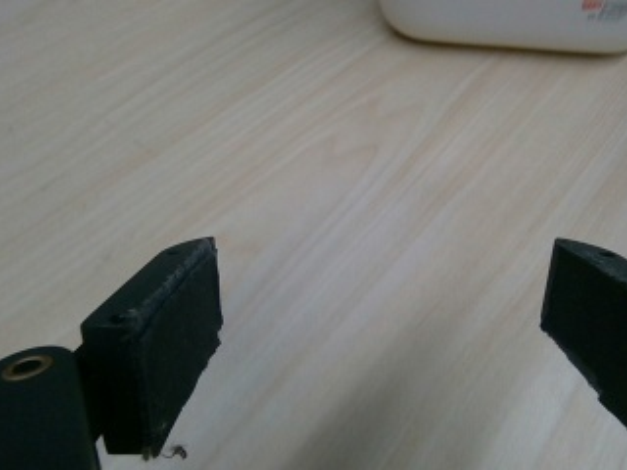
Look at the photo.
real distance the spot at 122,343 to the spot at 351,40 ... 25.2 cm
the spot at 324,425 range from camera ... 15.2 cm
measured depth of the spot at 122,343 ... 6.6 cm
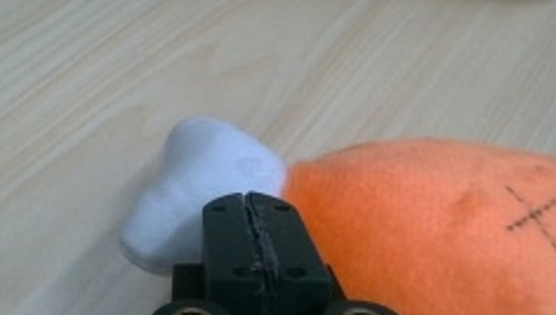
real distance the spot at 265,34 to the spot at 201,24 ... 2.5 cm
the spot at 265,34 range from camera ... 20.6 cm
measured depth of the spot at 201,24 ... 20.3 cm
